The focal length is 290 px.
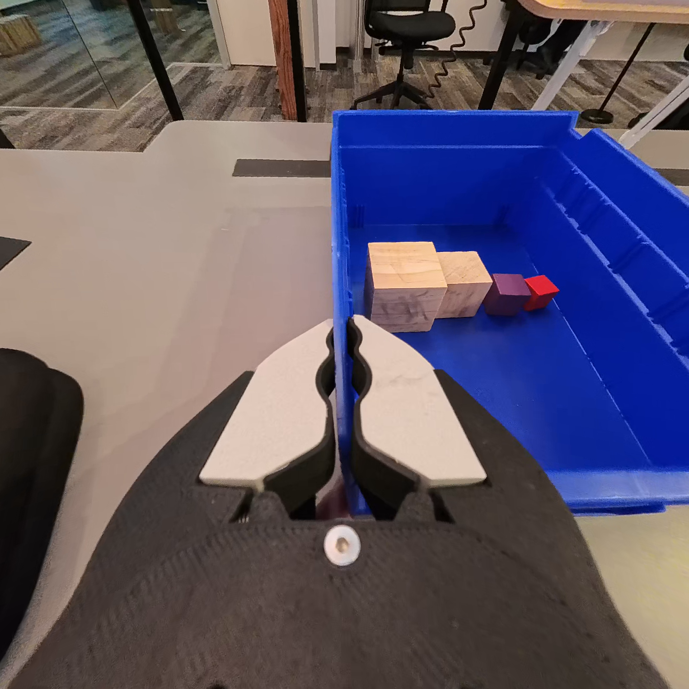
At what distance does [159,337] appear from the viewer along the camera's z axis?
23.7 cm

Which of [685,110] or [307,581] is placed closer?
[307,581]

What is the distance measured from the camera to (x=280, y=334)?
0.240 metres

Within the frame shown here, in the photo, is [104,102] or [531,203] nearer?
[531,203]

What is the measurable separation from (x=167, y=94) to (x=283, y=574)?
1851mm

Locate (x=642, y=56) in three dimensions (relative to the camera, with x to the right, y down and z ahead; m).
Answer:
(3.513, -3.390, 3.403)

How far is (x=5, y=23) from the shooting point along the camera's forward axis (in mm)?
3053

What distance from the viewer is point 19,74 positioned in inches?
108.41

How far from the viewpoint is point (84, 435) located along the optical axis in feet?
0.629

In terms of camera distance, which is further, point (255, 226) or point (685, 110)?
point (685, 110)

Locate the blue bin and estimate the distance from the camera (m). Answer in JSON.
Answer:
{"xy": [615, 209], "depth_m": 0.209}

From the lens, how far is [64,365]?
0.724ft

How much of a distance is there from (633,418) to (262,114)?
9.909 feet

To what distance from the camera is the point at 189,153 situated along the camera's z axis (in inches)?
16.43

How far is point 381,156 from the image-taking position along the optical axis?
0.270 m

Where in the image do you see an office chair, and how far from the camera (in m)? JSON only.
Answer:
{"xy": [406, 41], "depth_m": 1.963}

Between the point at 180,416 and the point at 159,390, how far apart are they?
0.094 ft

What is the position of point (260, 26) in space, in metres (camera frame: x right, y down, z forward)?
(-0.828, -3.142, 2.855)

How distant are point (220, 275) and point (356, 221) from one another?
0.152 meters
